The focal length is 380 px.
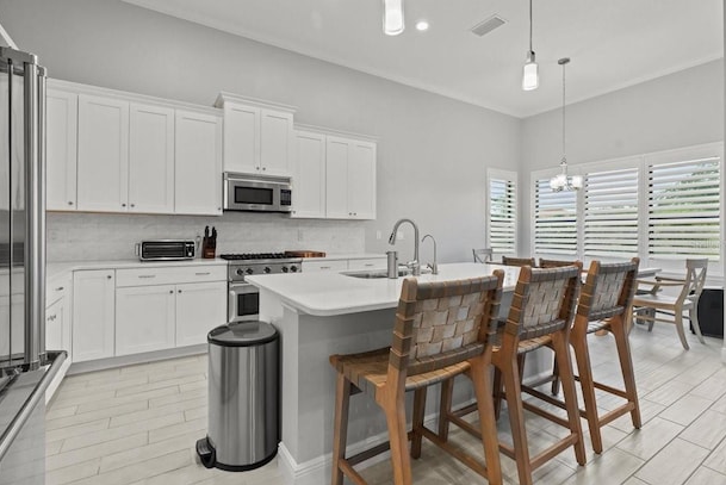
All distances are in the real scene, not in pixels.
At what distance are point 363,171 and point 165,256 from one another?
2534 mm

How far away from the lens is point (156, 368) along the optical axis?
10.8 ft

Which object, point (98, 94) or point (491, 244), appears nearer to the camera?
point (98, 94)

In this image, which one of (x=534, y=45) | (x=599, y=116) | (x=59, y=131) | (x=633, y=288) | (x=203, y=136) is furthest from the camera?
(x=599, y=116)

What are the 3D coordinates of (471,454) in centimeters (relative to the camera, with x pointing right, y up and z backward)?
(58, -114, -202)

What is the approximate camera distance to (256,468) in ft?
6.27

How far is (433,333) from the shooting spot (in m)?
1.36

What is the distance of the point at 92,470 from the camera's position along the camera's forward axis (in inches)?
75.2

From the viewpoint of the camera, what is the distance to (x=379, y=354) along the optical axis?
1.74 m

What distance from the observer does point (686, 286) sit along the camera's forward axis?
3.87m

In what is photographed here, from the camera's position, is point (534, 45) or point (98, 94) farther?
point (534, 45)

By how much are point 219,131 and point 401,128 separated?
9.18 feet

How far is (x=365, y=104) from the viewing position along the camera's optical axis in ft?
17.6

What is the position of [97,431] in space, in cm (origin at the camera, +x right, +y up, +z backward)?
(-158, -113, -226)

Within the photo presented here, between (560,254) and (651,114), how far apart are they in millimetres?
2454

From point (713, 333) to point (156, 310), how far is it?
5.94 meters

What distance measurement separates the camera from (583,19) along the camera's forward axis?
160 inches

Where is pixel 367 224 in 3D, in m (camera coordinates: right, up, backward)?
(0.07, 0.25, -5.39)

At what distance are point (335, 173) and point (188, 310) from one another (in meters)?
2.29

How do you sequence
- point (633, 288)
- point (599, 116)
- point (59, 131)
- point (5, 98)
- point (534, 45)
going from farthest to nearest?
point (599, 116)
point (534, 45)
point (59, 131)
point (633, 288)
point (5, 98)

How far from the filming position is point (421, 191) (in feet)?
19.4

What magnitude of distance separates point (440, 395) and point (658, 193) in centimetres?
509

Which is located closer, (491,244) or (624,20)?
(624,20)
